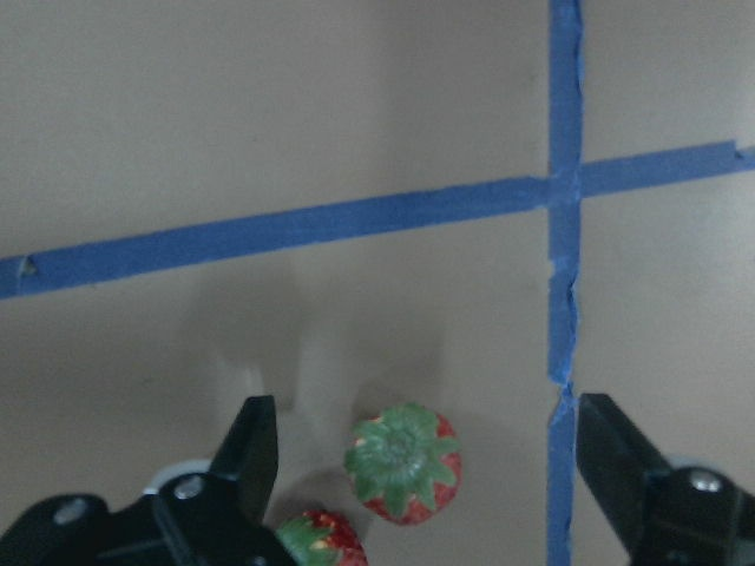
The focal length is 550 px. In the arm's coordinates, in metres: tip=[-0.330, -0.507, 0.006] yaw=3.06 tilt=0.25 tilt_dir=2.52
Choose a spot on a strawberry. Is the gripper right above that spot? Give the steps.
Strawberry: pixel (402, 462)
Where the gripper would land: (426, 415)
Error right in the picture ≈ -0.012 m
Error up in the picture ≈ -0.001 m
Picture right, in the arm's axes = (cos(yaw), sin(yaw)) = (cos(3.06), sin(3.06)) = (-0.997, 0.082)
Picture up, in the arm's axes = (-sin(yaw), cos(yaw)) = (-0.082, -0.997)
Move = error right × picture right + error up × picture up = -0.012 × (-0.997, 0.082) + (-0.001) × (-0.082, -0.997) = (0.012, 0.000) m
Goal = tip + move = (-0.330, -0.507) + (0.012, 0.000) = (-0.318, -0.507) m
Length of the move = √(0.012² + 0.000²) = 0.012 m
Lined up (within 0.02 m)? 0.012 < 0.02, so yes
